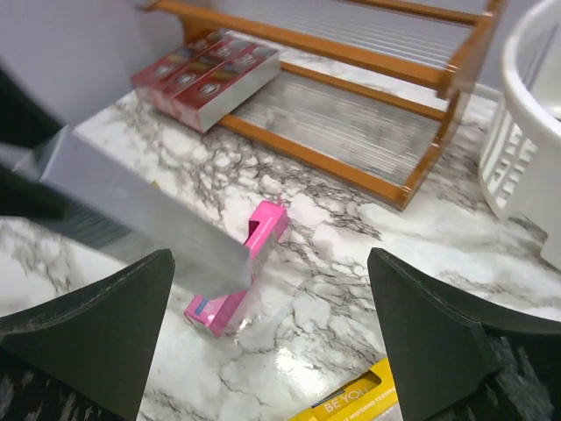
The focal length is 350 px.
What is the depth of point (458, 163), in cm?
46.7
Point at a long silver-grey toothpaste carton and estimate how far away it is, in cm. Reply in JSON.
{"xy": [121, 217], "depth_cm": 19.4}
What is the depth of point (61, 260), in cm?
44.0
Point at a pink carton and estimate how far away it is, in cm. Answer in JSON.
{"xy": [269, 218], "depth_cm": 39.7}
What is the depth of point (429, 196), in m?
0.440
